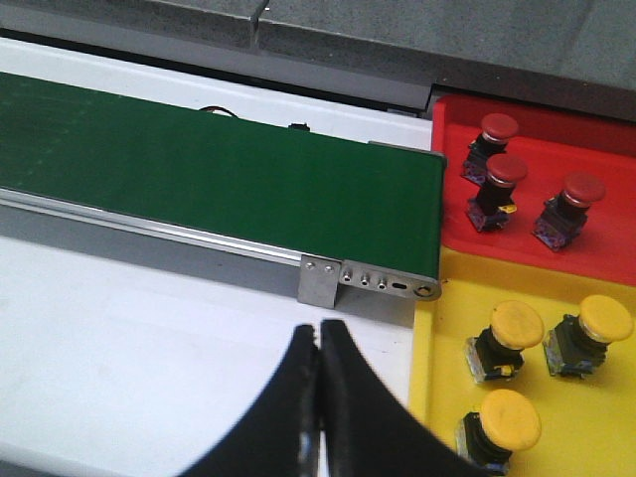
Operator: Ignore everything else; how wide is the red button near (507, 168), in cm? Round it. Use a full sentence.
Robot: The true width of the red button near (507, 168) is 4 cm.
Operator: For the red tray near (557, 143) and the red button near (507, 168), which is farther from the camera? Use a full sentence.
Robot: Measured from the camera, the farther of the red tray near (557, 143) and the red button near (507, 168) is the red tray.
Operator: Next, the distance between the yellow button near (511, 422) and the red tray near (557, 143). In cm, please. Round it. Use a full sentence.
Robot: The estimated distance from the red tray near (557, 143) to the yellow button near (511, 422) is 42 cm.
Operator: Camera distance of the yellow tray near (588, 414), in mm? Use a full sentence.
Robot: Along the camera's viewing axis, the yellow tray near (588, 414) is 391 mm out.
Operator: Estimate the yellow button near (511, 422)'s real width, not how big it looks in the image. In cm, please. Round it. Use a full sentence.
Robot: Edge to edge, the yellow button near (511, 422) spans 4 cm.
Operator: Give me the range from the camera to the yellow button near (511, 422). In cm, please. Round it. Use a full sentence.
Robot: Measured from the camera, the yellow button near (511, 422) is 31 cm away.
